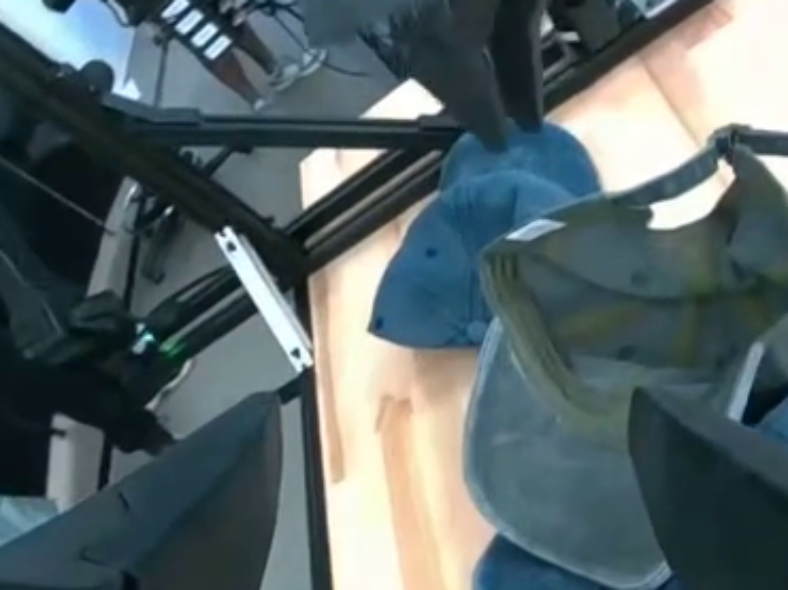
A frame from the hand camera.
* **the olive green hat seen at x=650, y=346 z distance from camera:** 16 inches.
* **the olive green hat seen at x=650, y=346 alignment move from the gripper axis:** Right: 5 inches; down: 4 inches.
